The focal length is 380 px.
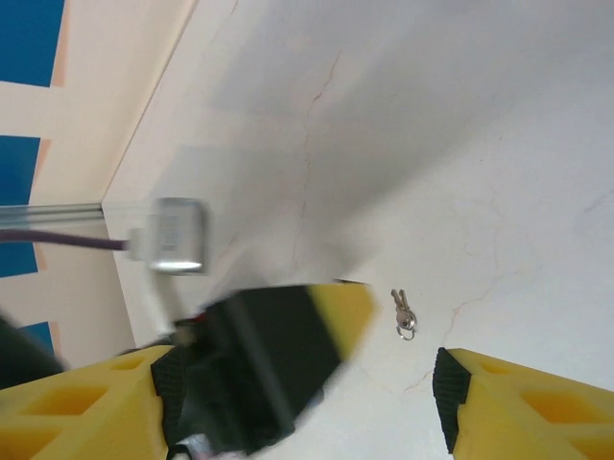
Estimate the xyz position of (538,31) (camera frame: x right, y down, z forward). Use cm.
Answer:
(13.1, -11.0, 20.7)

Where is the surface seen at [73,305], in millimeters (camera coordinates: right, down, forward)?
(-494, 165, 799)

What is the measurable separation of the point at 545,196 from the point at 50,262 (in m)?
0.916

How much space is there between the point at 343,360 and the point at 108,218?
80.0 cm

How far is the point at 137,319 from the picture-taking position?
739 mm

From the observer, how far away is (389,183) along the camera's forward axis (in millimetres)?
288

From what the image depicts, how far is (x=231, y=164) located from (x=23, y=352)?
1.032ft

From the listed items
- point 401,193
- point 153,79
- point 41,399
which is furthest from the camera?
point 153,79

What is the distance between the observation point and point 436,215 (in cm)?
26.2

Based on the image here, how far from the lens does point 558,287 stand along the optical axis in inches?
8.34

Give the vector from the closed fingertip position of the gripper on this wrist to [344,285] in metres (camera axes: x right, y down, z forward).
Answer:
(0.017, -0.008, 0.081)

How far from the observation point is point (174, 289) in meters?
0.599

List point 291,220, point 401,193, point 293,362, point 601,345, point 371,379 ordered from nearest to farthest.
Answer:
point 293,362 → point 601,345 → point 401,193 → point 371,379 → point 291,220

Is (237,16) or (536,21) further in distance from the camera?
(237,16)

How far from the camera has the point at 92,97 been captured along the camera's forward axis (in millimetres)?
580

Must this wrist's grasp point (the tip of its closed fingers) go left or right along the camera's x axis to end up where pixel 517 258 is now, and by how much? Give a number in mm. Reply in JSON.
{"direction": "right", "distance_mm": 128}

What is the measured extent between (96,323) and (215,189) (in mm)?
539

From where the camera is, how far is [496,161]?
230mm

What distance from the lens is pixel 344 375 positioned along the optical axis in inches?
13.46

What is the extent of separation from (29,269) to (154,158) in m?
0.429

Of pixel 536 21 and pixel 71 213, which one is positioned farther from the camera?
pixel 71 213

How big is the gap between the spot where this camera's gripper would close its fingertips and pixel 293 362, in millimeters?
61

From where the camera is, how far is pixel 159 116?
577 millimetres

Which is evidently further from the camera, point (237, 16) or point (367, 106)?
point (237, 16)

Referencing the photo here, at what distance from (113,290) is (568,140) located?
89.6 cm

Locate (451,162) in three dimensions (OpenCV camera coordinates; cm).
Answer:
(9.9, -4.4, 25.1)

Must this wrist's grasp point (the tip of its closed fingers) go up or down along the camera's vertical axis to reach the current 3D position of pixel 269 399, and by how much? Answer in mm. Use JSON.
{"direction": "down", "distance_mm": 34}
